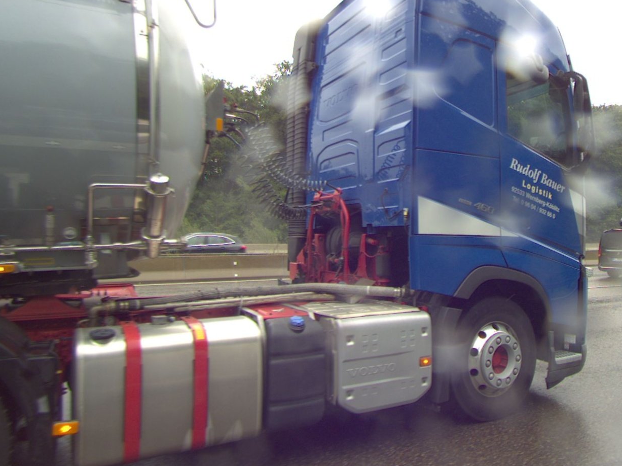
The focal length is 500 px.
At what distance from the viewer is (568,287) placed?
4.21 meters

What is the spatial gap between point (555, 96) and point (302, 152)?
2293mm

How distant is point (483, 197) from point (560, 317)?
1418 mm

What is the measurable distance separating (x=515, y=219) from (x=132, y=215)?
2.87 metres

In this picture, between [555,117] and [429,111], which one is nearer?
[429,111]

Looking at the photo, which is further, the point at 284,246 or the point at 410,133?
the point at 284,246

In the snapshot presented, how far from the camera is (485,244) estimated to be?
12.5 ft

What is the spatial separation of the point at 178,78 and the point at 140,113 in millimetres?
887

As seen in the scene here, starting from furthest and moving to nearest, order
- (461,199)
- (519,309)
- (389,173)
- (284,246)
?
(284,246) → (519,309) → (461,199) → (389,173)

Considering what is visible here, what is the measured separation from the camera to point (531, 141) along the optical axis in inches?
157

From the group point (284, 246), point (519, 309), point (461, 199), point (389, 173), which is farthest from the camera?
point (284, 246)

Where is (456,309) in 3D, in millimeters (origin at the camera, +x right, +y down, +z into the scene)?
(1296, 658, 4337)

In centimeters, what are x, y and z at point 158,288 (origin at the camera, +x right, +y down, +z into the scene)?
(-117, 42, 407)

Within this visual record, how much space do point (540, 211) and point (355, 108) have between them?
180 cm

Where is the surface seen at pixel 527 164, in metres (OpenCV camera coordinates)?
(1.82, -0.55, 4.02)

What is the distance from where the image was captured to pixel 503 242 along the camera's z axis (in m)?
3.88

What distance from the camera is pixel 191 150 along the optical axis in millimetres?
3786

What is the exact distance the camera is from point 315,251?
14.0 feet

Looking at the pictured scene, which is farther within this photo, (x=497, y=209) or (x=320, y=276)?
(x=320, y=276)

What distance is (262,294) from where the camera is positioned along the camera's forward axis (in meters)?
3.74

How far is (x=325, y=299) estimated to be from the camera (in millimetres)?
3705

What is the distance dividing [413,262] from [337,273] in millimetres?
820

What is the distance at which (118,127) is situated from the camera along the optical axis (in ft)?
9.66
